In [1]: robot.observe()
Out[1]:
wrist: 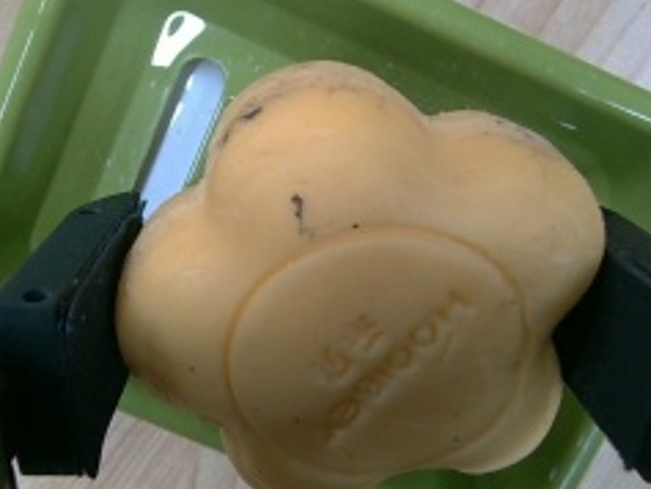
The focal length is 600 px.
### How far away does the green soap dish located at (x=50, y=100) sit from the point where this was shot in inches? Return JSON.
{"value_in": 3.8}

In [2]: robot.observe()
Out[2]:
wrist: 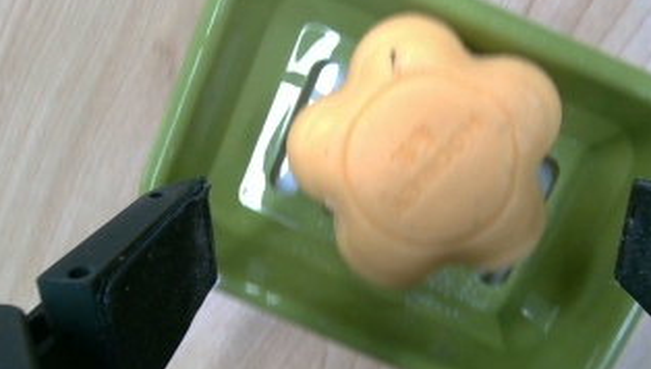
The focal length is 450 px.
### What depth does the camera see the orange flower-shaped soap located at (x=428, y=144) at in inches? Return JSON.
{"value_in": 3.5}

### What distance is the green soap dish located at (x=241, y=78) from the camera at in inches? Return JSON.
{"value_in": 4.8}

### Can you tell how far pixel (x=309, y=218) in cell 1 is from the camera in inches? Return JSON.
{"value_in": 2.5}

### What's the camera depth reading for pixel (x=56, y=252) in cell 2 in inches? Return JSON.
{"value_in": 6.4}

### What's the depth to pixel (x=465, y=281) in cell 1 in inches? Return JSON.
{"value_in": 2.7}

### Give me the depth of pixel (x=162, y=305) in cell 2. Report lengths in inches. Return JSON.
{"value_in": 3.1}

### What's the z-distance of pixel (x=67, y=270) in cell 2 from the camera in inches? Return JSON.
{"value_in": 2.5}

